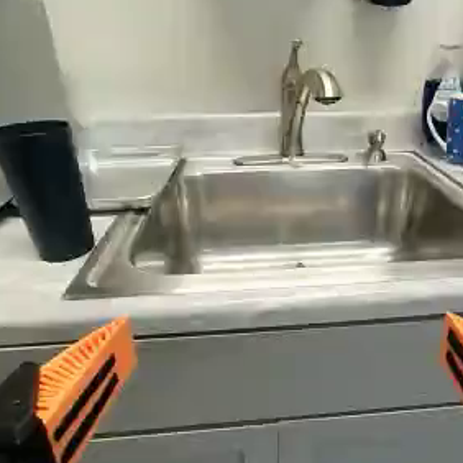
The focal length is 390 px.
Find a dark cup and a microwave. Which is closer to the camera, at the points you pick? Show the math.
Dark cup: at (45, 189), depth: about 48.1 cm
Microwave: at (15, 74), depth: about 65.0 cm
Depths: 48.1 < 65.0
Closer: dark cup
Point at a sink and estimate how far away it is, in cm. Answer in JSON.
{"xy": [301, 224], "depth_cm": 90.5}
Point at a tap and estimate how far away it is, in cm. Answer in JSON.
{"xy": [294, 115], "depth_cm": 81.5}
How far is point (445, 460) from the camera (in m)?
0.626
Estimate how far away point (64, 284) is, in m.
0.490
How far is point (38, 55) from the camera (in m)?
0.728
